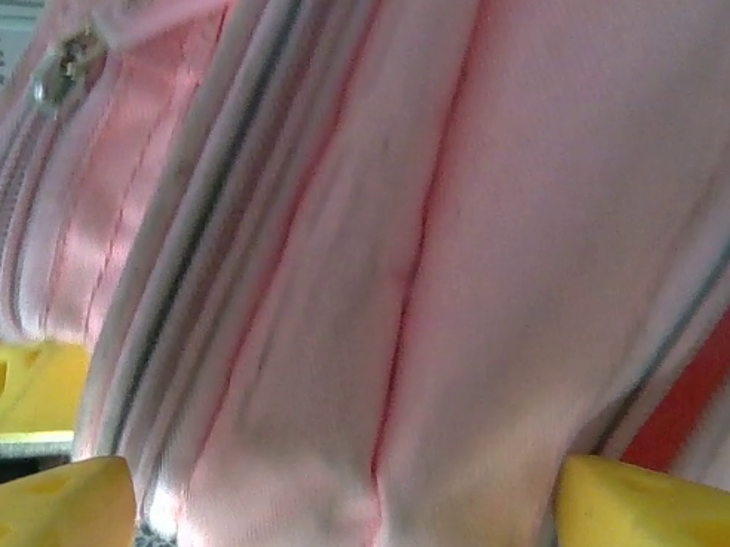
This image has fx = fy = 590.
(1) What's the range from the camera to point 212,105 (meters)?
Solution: Looks like 0.090 meters.
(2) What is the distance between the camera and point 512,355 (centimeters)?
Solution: Point 512,355 sits about 9.0 centimeters away.
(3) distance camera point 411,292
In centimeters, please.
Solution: Roughly 9.4 centimeters.
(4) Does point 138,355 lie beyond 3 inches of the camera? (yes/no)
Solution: Yes
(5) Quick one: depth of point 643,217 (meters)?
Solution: 0.088 meters or so.
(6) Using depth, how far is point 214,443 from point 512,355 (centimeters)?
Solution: About 4.9 centimeters, straight-line.
